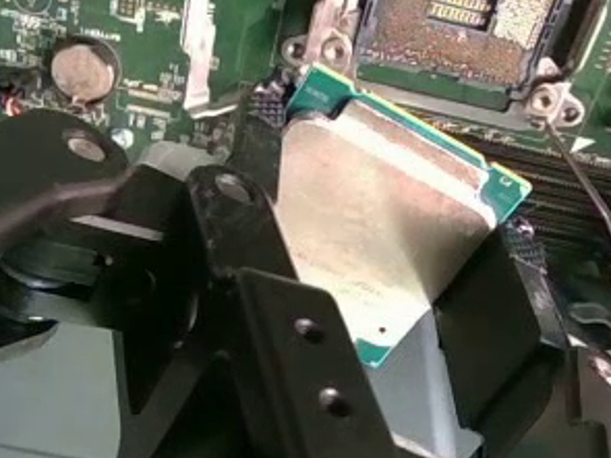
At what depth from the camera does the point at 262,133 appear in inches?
5.24

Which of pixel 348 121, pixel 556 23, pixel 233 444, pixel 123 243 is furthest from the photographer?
pixel 556 23

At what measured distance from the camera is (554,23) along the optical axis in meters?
0.253

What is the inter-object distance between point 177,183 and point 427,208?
0.150ft

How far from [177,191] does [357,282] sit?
0.046 meters

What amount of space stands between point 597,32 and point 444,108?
0.053 m

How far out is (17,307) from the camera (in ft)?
0.353

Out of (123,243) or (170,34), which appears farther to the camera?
(170,34)

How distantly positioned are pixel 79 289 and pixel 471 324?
67 millimetres

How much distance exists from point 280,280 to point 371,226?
0.052m

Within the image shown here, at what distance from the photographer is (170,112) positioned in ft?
0.923

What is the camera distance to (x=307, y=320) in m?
0.090

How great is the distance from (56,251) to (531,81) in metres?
0.197

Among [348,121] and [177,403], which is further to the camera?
[348,121]

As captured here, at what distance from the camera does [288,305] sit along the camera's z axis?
91 mm

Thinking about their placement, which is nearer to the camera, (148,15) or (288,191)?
(288,191)

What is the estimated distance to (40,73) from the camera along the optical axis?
275 mm

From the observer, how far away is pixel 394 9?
25.3 cm

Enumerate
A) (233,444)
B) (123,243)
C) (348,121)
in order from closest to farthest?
1. (233,444)
2. (123,243)
3. (348,121)

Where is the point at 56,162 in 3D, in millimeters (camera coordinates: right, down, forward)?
(-31, -8, 104)

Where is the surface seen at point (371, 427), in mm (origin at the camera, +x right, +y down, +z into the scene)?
(6, 19, 79)

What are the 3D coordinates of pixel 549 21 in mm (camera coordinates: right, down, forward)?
(76, -64, 253)

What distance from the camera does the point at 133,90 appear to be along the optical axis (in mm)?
277
